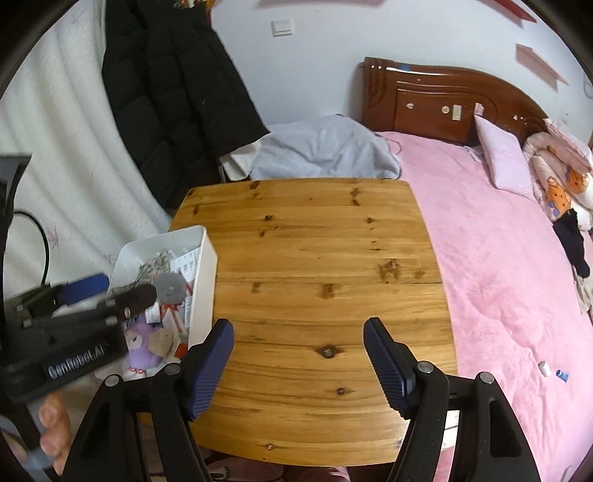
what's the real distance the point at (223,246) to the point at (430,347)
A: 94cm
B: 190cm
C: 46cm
C: 46cm
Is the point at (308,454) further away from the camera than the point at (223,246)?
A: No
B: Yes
A: No
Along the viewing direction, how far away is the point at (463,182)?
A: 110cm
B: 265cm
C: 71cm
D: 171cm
C: 71cm
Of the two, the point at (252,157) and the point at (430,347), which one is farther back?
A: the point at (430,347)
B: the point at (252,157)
B: the point at (252,157)
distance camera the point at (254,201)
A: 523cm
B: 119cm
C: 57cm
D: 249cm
C: 57cm
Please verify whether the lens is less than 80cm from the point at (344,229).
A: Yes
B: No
A: Yes
